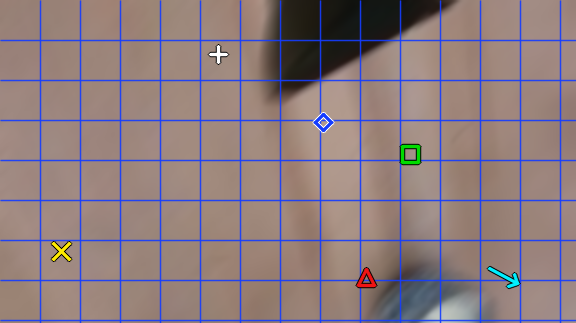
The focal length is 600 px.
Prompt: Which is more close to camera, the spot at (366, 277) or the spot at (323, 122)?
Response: The spot at (323, 122).

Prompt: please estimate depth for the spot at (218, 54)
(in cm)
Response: ~28.0 centimetres.

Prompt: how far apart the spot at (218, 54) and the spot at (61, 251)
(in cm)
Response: ~12.2 centimetres.

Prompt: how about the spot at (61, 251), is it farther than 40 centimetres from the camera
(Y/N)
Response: N.

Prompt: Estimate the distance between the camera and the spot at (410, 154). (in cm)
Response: ~35.1 centimetres.

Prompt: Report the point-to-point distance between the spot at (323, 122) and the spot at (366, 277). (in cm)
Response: ~10.5 centimetres.

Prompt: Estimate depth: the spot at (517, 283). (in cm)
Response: ~42.8 centimetres.

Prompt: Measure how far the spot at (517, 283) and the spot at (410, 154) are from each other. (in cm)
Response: ~14.0 centimetres.

